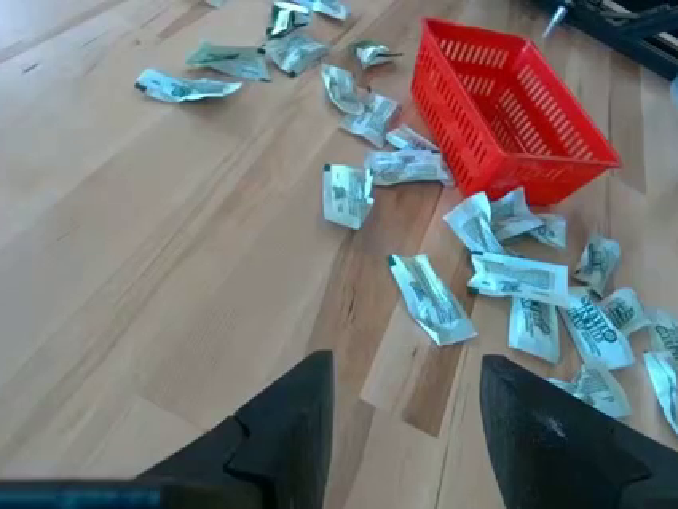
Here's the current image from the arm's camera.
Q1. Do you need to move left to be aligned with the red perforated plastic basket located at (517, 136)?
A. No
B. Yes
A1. A

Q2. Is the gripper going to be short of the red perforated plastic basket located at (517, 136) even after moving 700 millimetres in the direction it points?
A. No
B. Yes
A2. A

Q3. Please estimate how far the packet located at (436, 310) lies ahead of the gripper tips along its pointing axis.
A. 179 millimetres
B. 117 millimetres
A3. A

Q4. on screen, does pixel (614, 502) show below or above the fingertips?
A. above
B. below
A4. B

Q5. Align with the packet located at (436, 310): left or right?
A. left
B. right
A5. B

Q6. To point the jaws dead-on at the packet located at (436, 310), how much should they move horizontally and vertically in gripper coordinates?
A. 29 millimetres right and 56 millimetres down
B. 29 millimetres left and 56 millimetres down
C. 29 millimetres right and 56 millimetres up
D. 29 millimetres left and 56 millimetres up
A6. A

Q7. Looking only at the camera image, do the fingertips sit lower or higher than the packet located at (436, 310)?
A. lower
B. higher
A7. A

